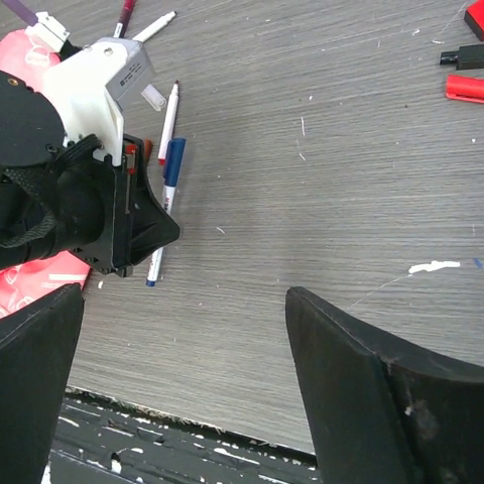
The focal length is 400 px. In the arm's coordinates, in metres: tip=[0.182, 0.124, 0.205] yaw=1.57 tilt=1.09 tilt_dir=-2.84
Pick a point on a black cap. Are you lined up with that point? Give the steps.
Black cap: at (481, 55)
Going straight down, the gripper lands at: (308, 297)
Offset right in the picture: about 0.126 m
Offset up in the picture: about 0.163 m
Picture right, in the arm's axes = (cos(yaw), sin(yaw)) = (cos(1.57), sin(1.57)) = (0.001, 1.000)
Picture up, in the arm's axes = (-sin(yaw), cos(yaw)) = (-1.000, 0.001)
Move = offset right * picture right + offset up * picture up = 0.126 * (0.001, 1.000) + 0.163 * (-1.000, 0.001) = (-0.163, 0.126) m
New position = tip + move = (0.182, 0.124) + (-0.163, 0.126) = (0.019, 0.250) m
Distance to move = sqrt((-0.163)^2 + 0.126^2) = 0.206 m
Lined up (within 0.02 m)? 0.206 >= 0.02, so no
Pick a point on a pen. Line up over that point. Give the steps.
Pen: at (176, 145)
Going straight down, the gripper lands at: (308, 297)
Offset right in the picture: about -0.113 m
Offset up in the picture: about 0.144 m
Picture right, in the arm's axes = (cos(yaw), sin(yaw)) = (cos(1.57), sin(1.57)) = (0.001, 1.000)
Picture up, in the arm's axes = (-sin(yaw), cos(yaw)) = (-1.000, 0.001)
Move = offset right * picture right + offset up * picture up = -0.113 * (0.001, 1.000) + 0.144 * (-1.000, 0.001) = (-0.144, -0.113) m
New position = tip + move = (0.182, 0.124) + (-0.144, -0.113) = (0.038, 0.011) m
Distance to move = sqrt((-0.144)^2 + (-0.113)^2) = 0.183 m
Already lined up (within 0.02 m)? 0.183 >= 0.02, so no
